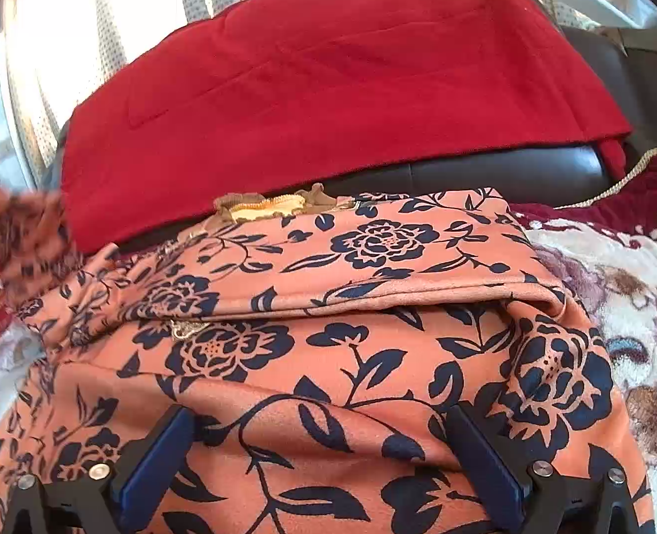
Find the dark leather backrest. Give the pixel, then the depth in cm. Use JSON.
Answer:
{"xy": [485, 172], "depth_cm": 32.8}

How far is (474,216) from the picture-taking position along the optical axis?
22.4 cm

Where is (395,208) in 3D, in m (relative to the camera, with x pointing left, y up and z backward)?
(-0.057, 0.051, -0.256)

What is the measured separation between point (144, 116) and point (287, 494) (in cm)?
67.8

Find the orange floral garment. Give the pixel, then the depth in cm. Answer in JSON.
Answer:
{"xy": [336, 388], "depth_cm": 12.0}

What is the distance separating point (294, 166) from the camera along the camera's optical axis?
39.4 cm

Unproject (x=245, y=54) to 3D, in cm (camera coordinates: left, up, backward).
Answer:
(13.9, 38.6, -43.6)

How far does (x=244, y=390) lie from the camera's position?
0.104 m

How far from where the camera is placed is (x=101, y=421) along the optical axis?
0.109m

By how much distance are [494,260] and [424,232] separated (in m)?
0.065

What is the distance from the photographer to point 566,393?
8.9 cm

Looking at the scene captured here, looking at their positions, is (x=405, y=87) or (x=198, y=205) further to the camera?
(x=198, y=205)

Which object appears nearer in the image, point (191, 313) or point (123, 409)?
point (123, 409)

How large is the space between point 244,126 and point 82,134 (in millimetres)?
559

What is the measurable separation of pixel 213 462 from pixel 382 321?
0.331 feet

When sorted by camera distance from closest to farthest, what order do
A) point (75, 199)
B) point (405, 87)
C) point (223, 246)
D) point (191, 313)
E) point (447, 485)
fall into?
point (447, 485)
point (191, 313)
point (223, 246)
point (405, 87)
point (75, 199)

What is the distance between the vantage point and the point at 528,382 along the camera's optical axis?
0.093 m

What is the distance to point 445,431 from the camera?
9.5 centimetres

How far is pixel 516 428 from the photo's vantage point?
0.089 meters

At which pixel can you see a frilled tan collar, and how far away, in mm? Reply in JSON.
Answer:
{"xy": [272, 206], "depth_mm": 324}
